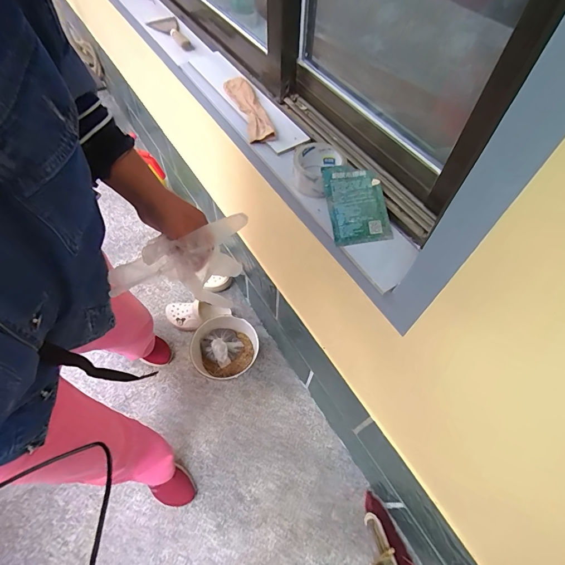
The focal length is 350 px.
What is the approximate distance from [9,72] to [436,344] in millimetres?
708

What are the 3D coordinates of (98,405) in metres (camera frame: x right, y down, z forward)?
(-0.365, 0.244, 0.687)

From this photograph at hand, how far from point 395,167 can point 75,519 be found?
124.9cm

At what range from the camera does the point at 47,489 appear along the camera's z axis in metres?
1.014

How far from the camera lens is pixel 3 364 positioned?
9.64 inches

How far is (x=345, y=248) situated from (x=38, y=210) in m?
0.411

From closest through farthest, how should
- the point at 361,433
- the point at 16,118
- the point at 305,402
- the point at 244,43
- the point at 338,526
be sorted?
the point at 16,118 → the point at 244,43 → the point at 361,433 → the point at 338,526 → the point at 305,402

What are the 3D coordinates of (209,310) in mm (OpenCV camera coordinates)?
(-279, 107, 1317)

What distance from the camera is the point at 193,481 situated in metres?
1.044

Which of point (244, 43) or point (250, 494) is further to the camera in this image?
point (250, 494)

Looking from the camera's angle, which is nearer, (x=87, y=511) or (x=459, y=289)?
(x=459, y=289)

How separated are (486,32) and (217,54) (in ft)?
1.926

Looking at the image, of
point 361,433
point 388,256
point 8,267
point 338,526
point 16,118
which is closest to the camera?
point 16,118

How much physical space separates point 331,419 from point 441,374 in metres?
0.493

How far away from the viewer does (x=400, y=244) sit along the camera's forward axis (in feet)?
1.850

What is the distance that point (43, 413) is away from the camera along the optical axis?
1.443 ft

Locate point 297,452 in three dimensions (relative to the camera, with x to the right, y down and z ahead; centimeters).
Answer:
(4.9, 53.8, 109.6)

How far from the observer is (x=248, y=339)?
4.023 ft

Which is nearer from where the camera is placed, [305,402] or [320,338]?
[320,338]

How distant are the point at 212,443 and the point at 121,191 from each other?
0.899 metres

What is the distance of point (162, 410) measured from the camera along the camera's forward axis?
115.4 centimetres

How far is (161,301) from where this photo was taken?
1.381 m

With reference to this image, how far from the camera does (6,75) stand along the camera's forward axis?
0.673 feet
